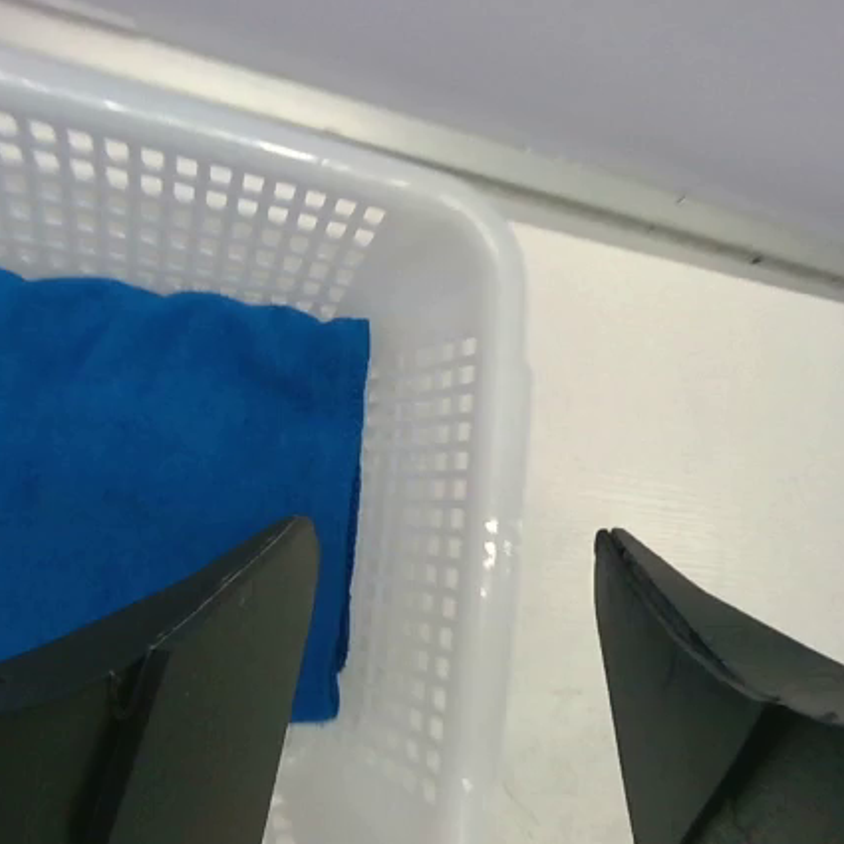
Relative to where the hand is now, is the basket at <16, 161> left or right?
Left

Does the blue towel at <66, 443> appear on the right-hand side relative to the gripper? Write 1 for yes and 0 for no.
0

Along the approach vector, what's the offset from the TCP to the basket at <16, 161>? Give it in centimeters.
Approximately 13.6 centimeters

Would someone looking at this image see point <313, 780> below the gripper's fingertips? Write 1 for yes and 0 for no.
1

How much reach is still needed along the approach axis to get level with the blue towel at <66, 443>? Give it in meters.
Approximately 0.100 meters

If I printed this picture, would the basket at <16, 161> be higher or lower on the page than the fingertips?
Higher

